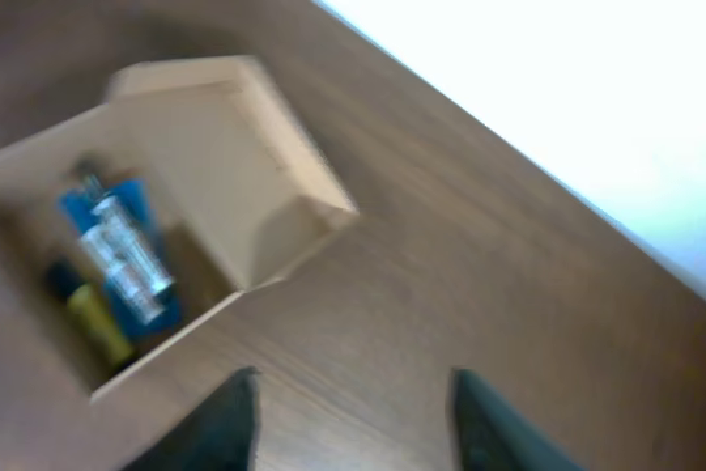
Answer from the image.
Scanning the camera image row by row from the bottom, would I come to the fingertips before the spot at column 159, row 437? No.
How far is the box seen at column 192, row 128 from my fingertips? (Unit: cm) Approximately 36.2 centimeters.
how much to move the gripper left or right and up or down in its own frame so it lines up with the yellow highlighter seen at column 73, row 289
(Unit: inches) Go 10.3 inches left and 5.3 inches down.
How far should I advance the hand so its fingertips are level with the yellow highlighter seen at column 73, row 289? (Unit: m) 0.256 meters in the pointing direction.
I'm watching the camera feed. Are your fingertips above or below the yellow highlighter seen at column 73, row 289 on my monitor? The fingertips appear below the yellow highlighter seen at column 73, row 289 in the image.
